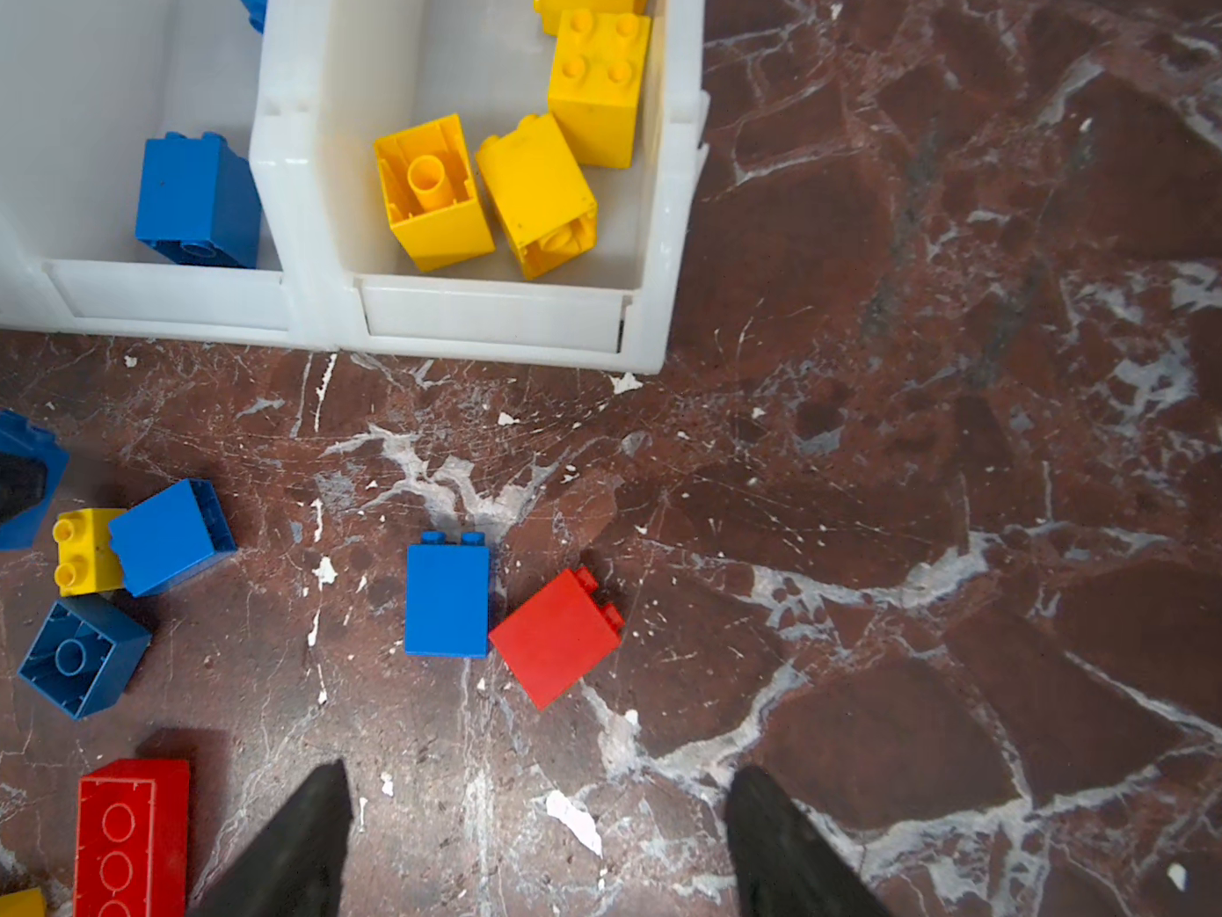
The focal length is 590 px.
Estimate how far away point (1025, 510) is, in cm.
21.7
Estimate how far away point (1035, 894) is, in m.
0.205
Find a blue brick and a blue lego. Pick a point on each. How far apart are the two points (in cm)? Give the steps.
Blue brick: at (448, 571), depth ≈ 22.4 cm
Blue lego: at (173, 539), depth ≈ 23.8 cm
Gap in the image plane ≈ 11.3 cm
Depth gap = 23.8 - 22.4 = 1.4 cm
Distance = √(gap in the image plane² + depth gap²) = √(11.3² + 1.4²) = 11.4 cm
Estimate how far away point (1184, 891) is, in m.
0.200
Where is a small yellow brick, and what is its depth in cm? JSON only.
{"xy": [90, 571], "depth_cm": 23.7}
